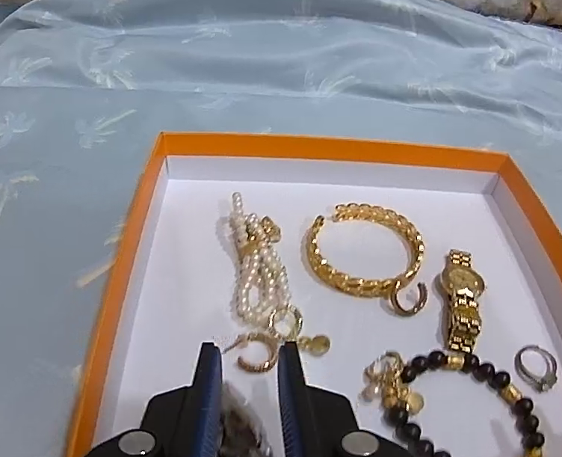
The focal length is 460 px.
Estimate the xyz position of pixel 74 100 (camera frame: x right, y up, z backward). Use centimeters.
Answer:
(-16.0, 10.1, -32.3)

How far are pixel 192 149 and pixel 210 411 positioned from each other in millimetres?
179

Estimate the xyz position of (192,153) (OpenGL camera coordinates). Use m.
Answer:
(-0.049, 0.041, -0.248)

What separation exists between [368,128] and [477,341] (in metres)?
0.18

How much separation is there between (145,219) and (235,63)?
198 mm

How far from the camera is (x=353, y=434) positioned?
0.262ft

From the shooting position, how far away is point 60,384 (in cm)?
15.8

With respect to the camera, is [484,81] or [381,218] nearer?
[381,218]

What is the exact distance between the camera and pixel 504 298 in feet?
0.69

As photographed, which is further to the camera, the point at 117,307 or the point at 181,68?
the point at 181,68

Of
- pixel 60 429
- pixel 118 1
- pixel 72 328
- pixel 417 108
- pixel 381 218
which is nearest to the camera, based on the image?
pixel 60 429

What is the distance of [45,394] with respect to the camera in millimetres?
153

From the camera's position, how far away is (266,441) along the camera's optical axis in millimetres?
147

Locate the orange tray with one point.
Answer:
(560, 229)

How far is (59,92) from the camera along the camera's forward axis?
329 millimetres

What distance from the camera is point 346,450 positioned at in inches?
2.97

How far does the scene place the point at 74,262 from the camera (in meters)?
0.21

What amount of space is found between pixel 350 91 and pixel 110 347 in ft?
0.91
